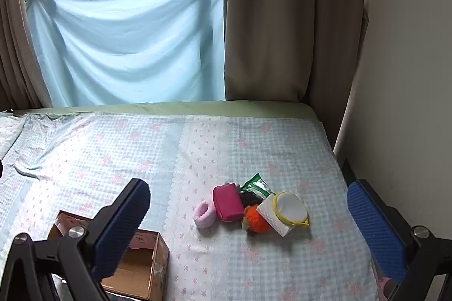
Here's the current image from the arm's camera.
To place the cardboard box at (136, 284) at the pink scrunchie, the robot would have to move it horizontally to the right in the image.
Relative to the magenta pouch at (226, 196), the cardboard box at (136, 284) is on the left in the image.
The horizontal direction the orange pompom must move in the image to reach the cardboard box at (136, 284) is left.
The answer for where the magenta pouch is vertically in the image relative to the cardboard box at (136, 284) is up.
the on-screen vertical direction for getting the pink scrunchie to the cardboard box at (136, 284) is down
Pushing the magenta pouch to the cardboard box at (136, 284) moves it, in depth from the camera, closer
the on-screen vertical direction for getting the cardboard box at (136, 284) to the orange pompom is up
